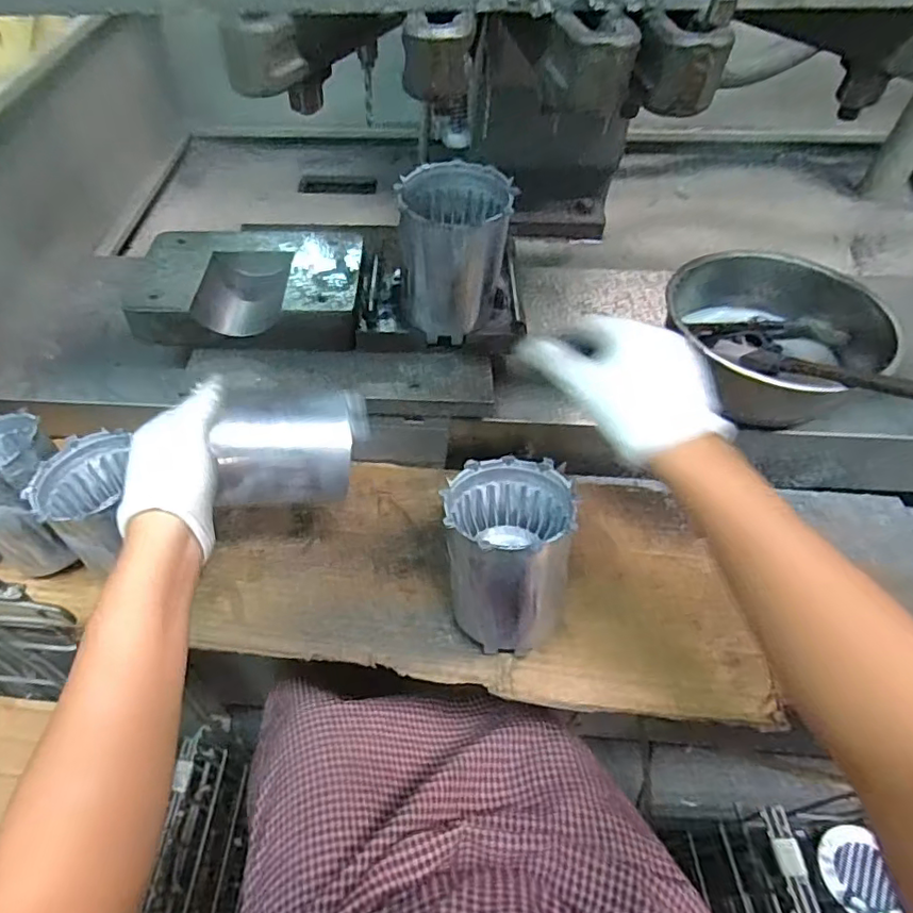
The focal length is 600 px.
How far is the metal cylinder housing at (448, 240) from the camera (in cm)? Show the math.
Endpoints: (455, 159), (455, 343)
Actual size ≈ 16.3 cm
Size in the image = 343 - 159 = 184 px
Depth = focal length · actual size / size in the image = 600 · 16.3 / 184 = 53.2 cm
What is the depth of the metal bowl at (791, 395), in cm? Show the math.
Endpoints: (666, 325), (899, 325)
Actual size ≈ 22.3 cm
Size in the image = 899 - 666 = 233 px
Depth = focal length · actual size / size in the image = 600 · 22.3 / 233 = 57.4 cm
